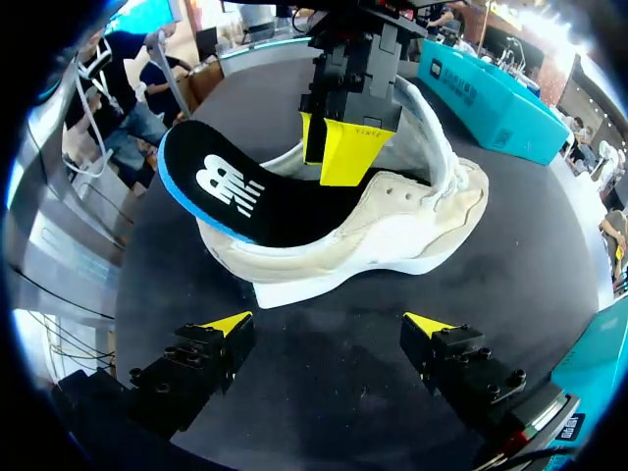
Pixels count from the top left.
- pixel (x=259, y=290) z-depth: 0.16 metres
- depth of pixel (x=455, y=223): 0.16 metres
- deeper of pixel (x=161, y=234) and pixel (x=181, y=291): Pixel (x=161, y=234)
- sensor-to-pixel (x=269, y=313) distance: 0.18 metres
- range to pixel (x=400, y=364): 0.16 metres
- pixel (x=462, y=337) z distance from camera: 0.06 metres
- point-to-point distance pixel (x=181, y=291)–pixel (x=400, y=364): 0.25 metres
